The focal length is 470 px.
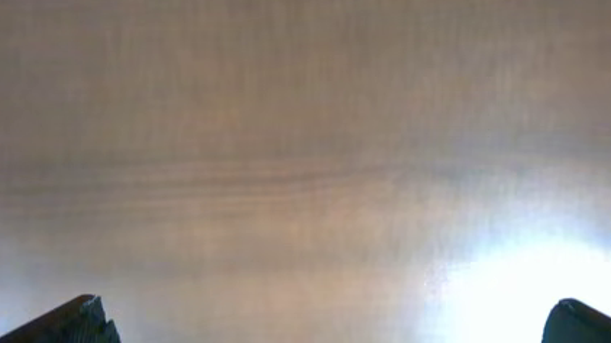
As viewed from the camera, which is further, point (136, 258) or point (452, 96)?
point (136, 258)

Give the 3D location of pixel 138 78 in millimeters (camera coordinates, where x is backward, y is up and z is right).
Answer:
(-370, 73, -130)

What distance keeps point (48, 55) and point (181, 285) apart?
8.32 inches

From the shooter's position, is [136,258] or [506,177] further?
[136,258]

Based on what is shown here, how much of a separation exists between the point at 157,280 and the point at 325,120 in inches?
7.42

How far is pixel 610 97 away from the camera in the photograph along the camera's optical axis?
0.335 metres

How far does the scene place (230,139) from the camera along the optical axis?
36.9cm

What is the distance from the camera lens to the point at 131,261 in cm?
39.2

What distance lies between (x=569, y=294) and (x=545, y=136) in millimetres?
126

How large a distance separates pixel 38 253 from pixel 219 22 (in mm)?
242

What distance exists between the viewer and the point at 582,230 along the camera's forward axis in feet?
1.152

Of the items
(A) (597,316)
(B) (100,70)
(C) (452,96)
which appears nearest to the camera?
(A) (597,316)

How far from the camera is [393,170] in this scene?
359 mm

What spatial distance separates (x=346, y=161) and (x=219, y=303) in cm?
15.5

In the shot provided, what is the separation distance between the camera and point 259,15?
0.353 metres

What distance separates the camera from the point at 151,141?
0.375 metres

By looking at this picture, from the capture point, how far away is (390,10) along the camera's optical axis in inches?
13.49

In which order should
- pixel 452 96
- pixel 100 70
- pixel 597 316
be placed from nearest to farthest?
pixel 597 316 → pixel 452 96 → pixel 100 70

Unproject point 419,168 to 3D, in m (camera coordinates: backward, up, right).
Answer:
(-0.357, 0.002, 0.087)

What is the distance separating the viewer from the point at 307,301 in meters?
0.381

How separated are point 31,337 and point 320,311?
0.323 meters

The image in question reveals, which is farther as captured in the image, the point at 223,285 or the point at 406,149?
the point at 223,285

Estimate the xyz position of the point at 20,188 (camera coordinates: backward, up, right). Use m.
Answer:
(-0.393, -0.014, -0.231)
